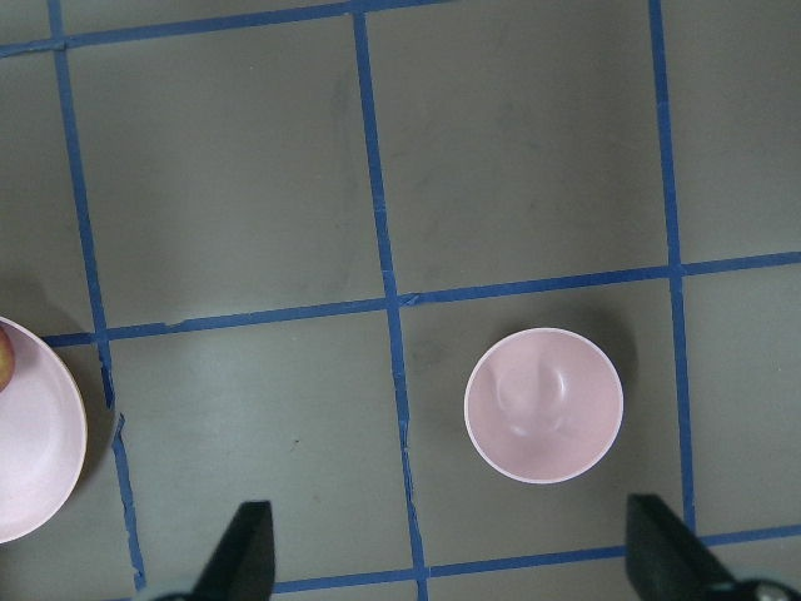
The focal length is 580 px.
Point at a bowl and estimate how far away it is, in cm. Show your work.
Pixel: (543, 395)
Edges: (464, 405), (622, 405)
Apparent span = 622 - 464 = 158 px
True span ≈ 12.1 cm
Distance = focal length × true span / apparent span = 580 × 12.1 / 158 = 44.4 cm
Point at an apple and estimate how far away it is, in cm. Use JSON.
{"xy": [6, 351], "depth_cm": 45.8}
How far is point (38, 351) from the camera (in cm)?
46.9
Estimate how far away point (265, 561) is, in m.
0.139
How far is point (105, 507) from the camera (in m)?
0.500
